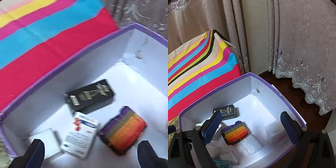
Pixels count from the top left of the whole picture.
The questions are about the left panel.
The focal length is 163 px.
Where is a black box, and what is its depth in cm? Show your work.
Pixel: (89, 95)
Edge pixels: (68, 106), (112, 90)
Size in the image = sqrt((112 - 68)**2 + (106 - 90)**2) = 47 px
Physical size ~ 8.5 cm
Depth = focal length * physical size / size in the image = 163 * 8.5 / 47 = 29.5 cm
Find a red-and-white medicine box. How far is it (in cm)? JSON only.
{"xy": [79, 136], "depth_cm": 24.8}
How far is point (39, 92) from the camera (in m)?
0.218
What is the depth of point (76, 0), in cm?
30.9
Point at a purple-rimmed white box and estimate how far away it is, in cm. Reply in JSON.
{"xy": [65, 65], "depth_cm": 22.5}
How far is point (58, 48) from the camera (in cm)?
24.6
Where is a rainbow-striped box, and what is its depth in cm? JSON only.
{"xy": [123, 131], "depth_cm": 26.8}
